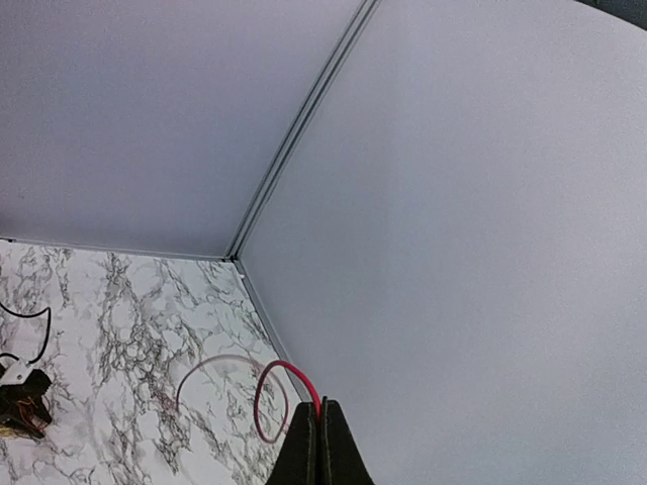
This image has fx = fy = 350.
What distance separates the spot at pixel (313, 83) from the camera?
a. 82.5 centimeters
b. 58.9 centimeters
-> a.
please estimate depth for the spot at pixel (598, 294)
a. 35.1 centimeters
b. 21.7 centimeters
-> a.
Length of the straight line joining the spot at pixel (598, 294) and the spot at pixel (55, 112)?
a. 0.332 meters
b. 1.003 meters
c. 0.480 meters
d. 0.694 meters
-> b.
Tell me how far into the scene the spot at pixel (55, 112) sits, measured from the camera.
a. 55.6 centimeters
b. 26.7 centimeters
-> a.
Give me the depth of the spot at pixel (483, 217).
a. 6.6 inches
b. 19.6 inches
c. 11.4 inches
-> b.
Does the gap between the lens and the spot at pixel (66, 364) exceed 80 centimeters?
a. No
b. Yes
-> a.
